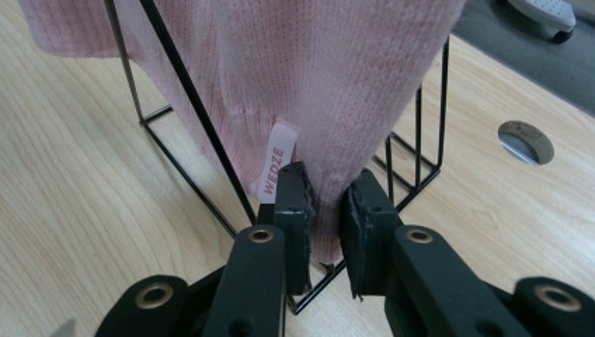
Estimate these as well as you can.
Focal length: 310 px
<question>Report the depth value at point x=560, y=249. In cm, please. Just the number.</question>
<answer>22.2</answer>
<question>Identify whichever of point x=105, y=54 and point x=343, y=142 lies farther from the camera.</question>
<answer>point x=105, y=54</answer>
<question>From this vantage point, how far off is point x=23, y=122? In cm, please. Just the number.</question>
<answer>24.0</answer>
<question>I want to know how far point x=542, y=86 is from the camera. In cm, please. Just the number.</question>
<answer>120.7</answer>
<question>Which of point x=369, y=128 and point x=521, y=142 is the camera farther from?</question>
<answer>point x=521, y=142</answer>
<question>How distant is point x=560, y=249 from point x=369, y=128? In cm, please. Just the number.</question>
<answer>23.6</answer>
